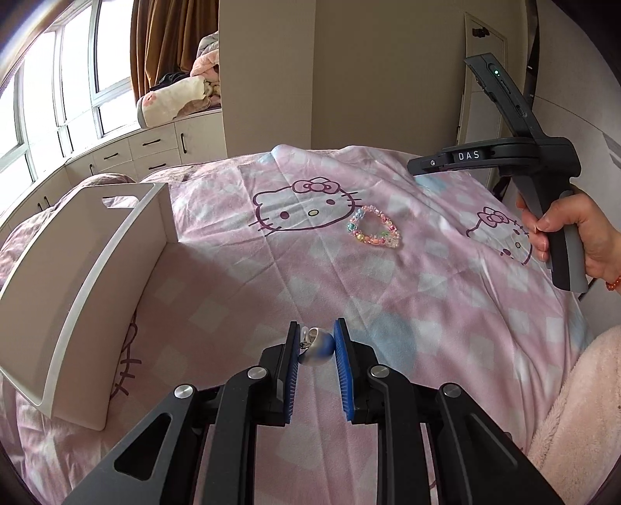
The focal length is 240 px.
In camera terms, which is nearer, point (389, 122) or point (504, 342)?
point (504, 342)

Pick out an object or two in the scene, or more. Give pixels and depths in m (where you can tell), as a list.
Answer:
- colourful beaded bracelet (373,228)
- small silver earring (315,345): 0.104 m
- white open box (97,249)
- fluffy pink blanket (578,412)

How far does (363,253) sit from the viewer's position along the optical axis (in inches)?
11.62

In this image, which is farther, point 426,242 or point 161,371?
point 426,242

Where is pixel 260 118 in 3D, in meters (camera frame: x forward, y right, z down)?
(0.846, -0.221, -0.628)

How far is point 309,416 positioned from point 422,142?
1.343m

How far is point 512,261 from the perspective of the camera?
264mm

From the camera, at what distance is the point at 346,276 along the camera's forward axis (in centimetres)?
27.4

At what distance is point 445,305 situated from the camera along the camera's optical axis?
0.243 m

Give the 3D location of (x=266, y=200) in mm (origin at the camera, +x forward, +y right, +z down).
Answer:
(365, -75, -108)

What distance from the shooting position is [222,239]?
312mm

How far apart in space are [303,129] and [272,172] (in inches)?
25.02

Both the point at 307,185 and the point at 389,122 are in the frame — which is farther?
the point at 389,122

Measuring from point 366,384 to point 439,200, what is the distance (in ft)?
1.397

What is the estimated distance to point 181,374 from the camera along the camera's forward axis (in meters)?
0.183

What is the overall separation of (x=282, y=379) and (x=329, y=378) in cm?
13.0

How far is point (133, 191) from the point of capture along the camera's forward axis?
24.7cm

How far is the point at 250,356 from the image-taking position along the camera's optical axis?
0.203 m
